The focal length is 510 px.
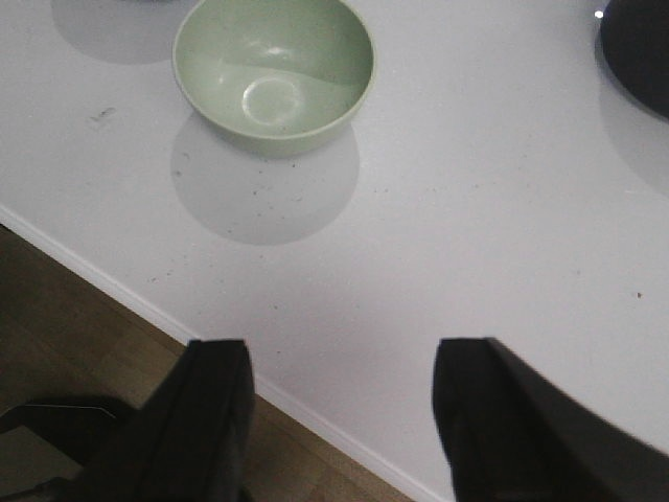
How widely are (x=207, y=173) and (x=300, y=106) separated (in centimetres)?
8.8

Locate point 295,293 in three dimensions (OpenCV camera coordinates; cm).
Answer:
(-2.4, 3.6, 33.9)

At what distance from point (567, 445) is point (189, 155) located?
0.338 m

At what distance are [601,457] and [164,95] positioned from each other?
15.04 inches

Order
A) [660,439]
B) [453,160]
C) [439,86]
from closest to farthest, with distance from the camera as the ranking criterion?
1. [660,439]
2. [453,160]
3. [439,86]

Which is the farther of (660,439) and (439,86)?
(439,86)

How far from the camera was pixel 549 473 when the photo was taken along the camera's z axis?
0.077m

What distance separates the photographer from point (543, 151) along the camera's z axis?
399 millimetres

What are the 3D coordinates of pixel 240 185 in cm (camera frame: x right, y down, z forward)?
(-6.4, -3.8, 36.6)

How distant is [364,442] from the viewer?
12.14 inches

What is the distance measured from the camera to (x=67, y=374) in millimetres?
993

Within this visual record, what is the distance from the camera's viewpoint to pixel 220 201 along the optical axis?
1.181 ft

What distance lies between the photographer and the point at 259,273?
1.124ft

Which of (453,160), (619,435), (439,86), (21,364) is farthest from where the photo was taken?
(21,364)

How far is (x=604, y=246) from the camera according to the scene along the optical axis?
37.1 cm

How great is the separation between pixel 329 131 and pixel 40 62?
23.8 cm

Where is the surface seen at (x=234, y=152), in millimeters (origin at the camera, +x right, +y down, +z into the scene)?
(-70, -63, 375)

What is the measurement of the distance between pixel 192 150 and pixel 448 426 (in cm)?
31.6

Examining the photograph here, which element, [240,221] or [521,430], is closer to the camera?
[521,430]

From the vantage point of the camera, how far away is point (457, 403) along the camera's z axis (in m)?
0.094

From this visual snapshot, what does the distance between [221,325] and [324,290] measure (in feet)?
0.231

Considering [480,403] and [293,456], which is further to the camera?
[293,456]

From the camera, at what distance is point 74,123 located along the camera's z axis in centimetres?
37.4
